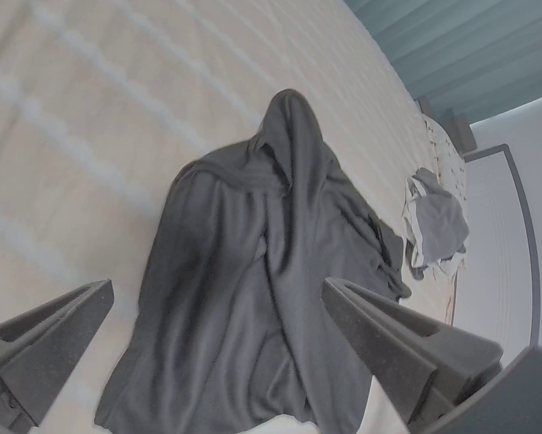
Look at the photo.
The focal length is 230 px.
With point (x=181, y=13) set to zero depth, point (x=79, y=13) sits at -8.0 centimeters.
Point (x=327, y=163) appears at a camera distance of 30.3 centimeters.
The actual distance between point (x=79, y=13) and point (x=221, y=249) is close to 26.6 centimeters.
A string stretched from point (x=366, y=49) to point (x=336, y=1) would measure 24.6 centimeters.
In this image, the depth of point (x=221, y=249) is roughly 19.5 centimeters.
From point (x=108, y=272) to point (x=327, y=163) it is 27.5 centimeters.
